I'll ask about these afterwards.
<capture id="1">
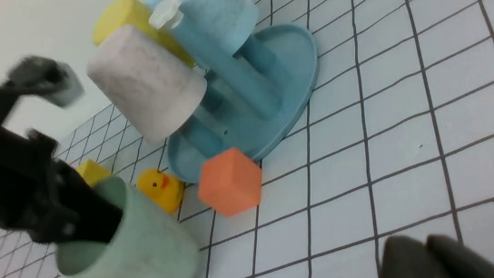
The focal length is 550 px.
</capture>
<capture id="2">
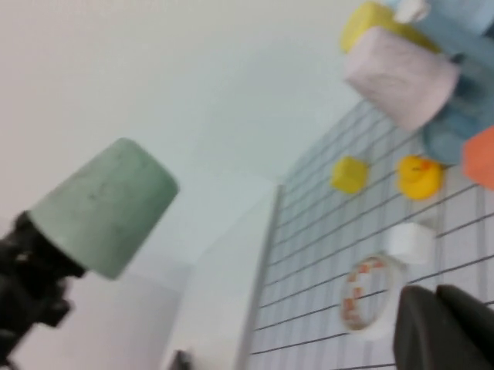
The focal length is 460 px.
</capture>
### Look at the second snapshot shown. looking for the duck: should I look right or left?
right

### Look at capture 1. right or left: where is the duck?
left

